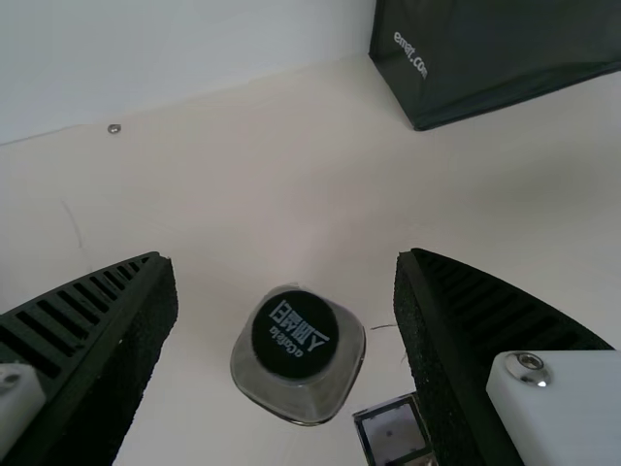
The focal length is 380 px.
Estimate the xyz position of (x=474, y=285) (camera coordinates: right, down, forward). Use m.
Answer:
(0.043, 0.015, 0.098)

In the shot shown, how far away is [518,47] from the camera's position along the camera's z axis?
0.36m

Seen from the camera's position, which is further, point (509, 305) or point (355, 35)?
point (355, 35)

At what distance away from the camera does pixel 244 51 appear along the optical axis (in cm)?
41.8

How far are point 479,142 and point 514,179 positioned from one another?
0.180ft

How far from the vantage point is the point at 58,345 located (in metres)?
0.08

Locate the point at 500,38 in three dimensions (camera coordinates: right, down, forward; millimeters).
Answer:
(173, -172, 341)

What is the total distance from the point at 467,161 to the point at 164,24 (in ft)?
1.10

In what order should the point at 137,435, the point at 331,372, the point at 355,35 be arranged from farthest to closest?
the point at 355,35 → the point at 137,435 → the point at 331,372

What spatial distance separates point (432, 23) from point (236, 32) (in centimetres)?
19.8

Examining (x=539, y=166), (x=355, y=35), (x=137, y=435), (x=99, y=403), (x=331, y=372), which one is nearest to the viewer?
(x=99, y=403)

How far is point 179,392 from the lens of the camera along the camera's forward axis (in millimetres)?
307

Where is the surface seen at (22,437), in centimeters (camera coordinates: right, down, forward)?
(-4.6, 3.4, 6.0)

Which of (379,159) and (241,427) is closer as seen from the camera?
(241,427)

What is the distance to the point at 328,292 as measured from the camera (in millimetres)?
341

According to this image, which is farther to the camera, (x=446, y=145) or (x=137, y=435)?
(x=446, y=145)

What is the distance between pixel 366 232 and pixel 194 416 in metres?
0.22

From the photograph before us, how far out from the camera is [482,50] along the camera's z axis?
35.0cm

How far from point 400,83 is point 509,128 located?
0.433 feet

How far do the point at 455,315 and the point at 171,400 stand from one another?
286 mm

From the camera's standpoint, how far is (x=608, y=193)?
1.251 ft

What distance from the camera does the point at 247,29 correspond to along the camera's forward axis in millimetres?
398

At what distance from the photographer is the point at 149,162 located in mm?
404
